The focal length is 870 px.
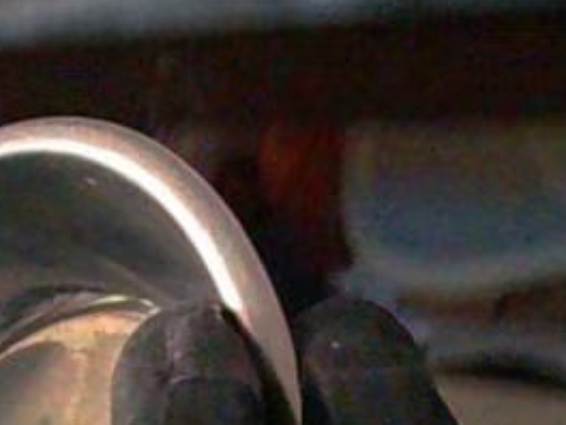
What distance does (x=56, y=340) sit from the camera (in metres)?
0.157

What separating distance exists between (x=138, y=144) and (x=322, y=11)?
296mm

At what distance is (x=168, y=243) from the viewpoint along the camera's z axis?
12.0cm

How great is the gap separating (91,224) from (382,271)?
764 mm

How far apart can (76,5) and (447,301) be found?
0.529 meters

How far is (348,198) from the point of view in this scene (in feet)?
3.094

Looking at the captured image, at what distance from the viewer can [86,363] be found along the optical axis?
0.150 meters

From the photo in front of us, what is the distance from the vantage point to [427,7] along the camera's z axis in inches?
14.90

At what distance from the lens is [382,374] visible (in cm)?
7.9

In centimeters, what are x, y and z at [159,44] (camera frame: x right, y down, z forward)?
(-6.5, -8.8, 45.9)

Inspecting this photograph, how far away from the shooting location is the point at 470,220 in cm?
87.2

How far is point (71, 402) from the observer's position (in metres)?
0.151

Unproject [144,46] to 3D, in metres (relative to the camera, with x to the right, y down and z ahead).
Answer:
(-0.074, -0.088, 0.465)

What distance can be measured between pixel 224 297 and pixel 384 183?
0.857 meters

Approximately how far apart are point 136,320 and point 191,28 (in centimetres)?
31.7

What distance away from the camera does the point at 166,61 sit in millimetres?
467

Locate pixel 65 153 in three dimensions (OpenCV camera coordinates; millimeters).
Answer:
(-32, -8, 124)
